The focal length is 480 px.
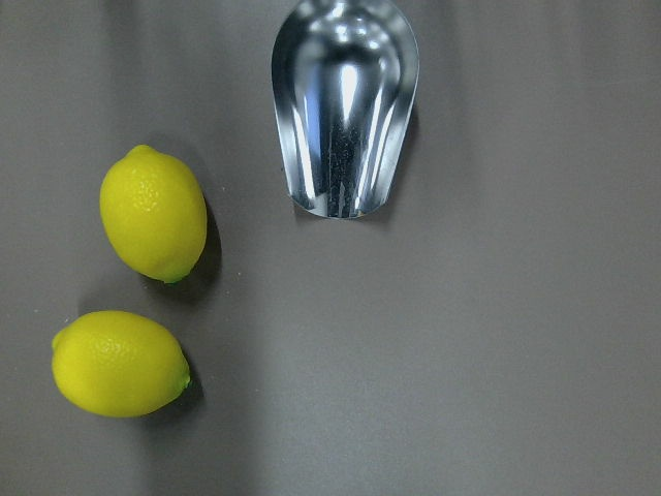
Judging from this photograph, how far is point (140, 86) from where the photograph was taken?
0.359 m

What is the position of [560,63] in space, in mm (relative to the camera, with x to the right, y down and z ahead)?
(168, -135, 351)

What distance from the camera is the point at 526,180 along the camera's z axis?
0.354m

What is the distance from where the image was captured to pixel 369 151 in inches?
13.09

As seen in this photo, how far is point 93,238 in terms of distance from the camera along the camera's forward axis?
14.25 inches

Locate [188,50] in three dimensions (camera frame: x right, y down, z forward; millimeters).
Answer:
(-107, -147, 357)

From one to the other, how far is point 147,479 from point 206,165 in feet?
0.802

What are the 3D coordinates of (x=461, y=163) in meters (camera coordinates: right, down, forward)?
(0.096, -0.061, 0.355)

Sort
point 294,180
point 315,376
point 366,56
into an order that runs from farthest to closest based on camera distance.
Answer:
point 315,376 → point 294,180 → point 366,56

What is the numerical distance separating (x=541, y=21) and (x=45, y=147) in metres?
0.382

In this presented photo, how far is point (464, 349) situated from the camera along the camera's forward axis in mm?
358

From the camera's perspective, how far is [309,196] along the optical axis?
1.125 feet

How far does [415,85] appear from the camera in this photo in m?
0.324

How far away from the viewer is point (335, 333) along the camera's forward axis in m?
0.360

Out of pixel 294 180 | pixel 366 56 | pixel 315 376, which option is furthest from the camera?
pixel 315 376

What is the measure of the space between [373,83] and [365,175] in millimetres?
62

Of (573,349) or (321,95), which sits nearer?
(321,95)

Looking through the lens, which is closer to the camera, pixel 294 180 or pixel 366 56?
pixel 366 56

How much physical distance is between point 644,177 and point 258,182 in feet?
0.940

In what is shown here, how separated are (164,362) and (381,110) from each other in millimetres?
224

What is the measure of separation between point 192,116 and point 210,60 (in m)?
0.044

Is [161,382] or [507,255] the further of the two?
[507,255]

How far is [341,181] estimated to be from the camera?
0.339 m
